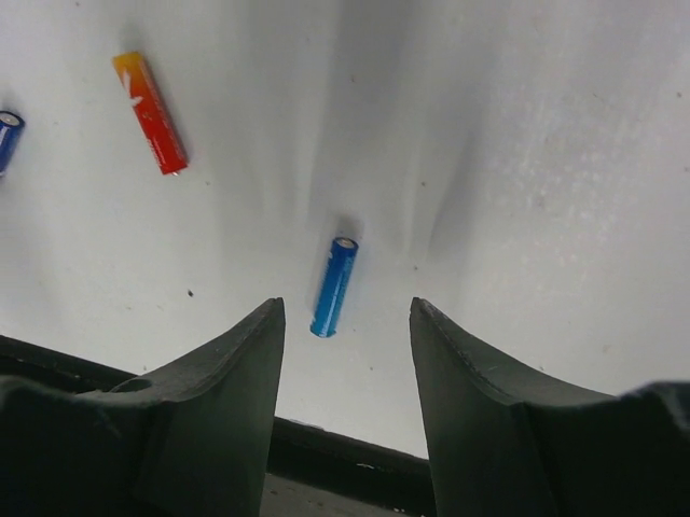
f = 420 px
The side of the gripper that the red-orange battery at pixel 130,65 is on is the left.
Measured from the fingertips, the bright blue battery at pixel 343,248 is 0.025 meters away.
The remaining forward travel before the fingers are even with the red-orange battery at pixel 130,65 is 0.065 meters.
